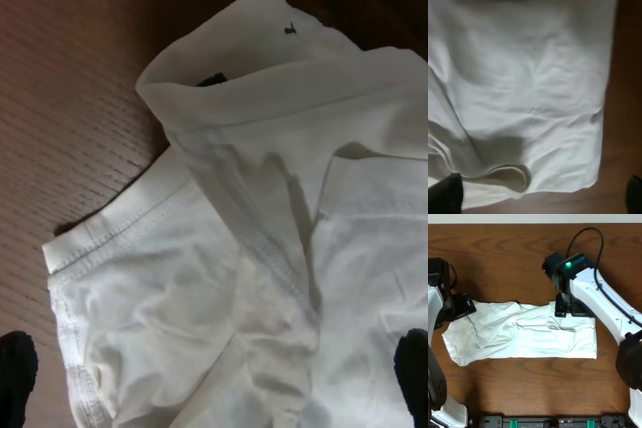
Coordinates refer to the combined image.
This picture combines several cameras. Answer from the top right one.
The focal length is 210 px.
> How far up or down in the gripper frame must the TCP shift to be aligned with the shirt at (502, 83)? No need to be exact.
Looks like 29 millimeters up.
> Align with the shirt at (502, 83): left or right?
I'd say left.
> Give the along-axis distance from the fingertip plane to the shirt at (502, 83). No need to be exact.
About 74 millimeters.
